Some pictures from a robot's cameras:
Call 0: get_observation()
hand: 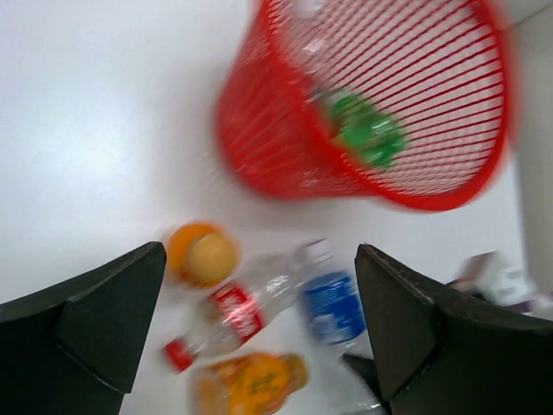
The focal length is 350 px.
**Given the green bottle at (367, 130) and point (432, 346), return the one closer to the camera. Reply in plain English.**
Point (432, 346), by the look of it.

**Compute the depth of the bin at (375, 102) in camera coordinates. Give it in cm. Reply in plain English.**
Estimated at 41.2 centimetres.

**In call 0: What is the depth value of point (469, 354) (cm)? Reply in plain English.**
I'd say 6.4 centimetres.

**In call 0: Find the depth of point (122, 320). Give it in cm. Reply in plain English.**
Close to 10.7 centimetres.

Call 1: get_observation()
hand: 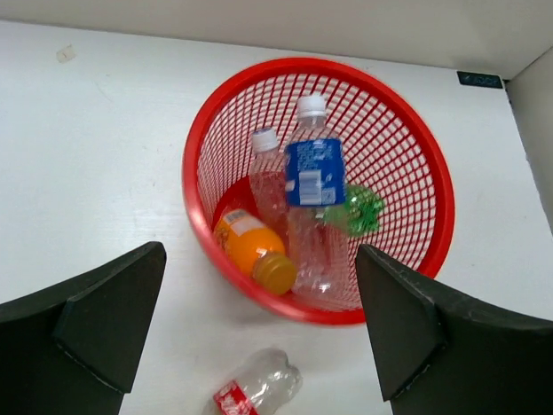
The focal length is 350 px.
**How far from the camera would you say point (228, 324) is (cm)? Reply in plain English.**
45.4 centimetres or so.

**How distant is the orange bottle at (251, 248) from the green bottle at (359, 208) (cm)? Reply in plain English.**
Approximately 14.3 centimetres.

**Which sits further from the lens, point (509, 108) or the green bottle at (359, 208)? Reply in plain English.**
Farther: point (509, 108)

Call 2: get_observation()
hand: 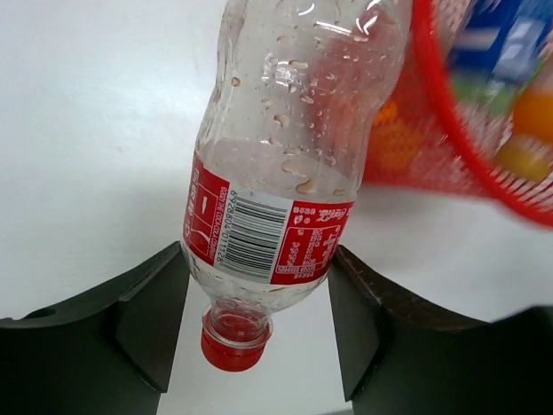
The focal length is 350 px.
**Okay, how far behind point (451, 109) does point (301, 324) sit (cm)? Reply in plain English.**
About 20.4 centimetres further away.

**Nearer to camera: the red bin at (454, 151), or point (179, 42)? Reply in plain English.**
Going with the red bin at (454, 151).

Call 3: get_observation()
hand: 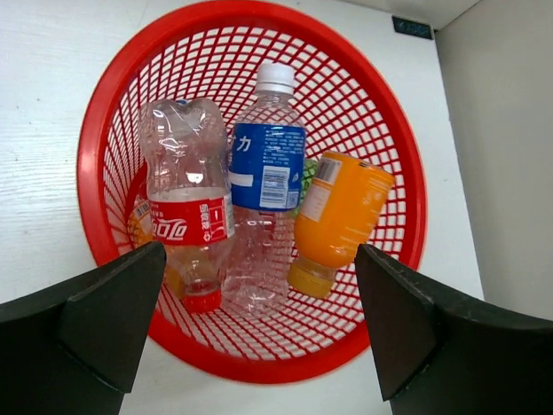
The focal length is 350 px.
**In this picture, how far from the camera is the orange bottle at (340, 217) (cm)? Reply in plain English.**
27.5 centimetres.

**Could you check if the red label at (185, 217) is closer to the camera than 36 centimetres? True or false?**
true

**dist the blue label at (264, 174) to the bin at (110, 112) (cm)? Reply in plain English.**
roughly 11.6 centimetres

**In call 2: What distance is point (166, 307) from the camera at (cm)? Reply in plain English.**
11.3 centimetres, roughly.

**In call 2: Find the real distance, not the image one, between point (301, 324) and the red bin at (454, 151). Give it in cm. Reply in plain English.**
approx 26.5 centimetres

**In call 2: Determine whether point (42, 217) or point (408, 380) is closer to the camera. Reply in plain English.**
Should be point (408, 380).

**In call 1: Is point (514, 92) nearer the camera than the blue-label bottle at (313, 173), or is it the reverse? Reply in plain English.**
Should be the blue-label bottle at (313, 173).

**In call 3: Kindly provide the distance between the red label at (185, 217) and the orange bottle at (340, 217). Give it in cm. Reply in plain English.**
About 11.8 centimetres, straight-line.

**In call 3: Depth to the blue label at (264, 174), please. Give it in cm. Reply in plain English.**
Estimated at 26.9 centimetres.

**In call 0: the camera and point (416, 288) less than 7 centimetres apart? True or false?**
false

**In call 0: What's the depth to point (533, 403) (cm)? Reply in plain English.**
The camera is 5.4 centimetres from point (533, 403).

